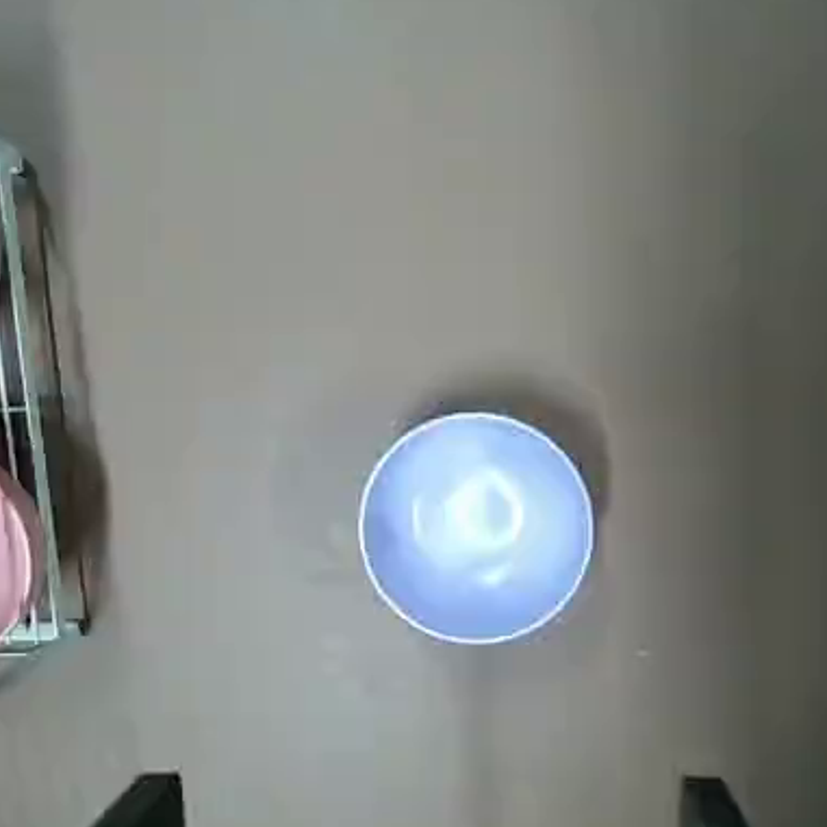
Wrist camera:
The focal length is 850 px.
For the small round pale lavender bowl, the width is 5.4 inches.
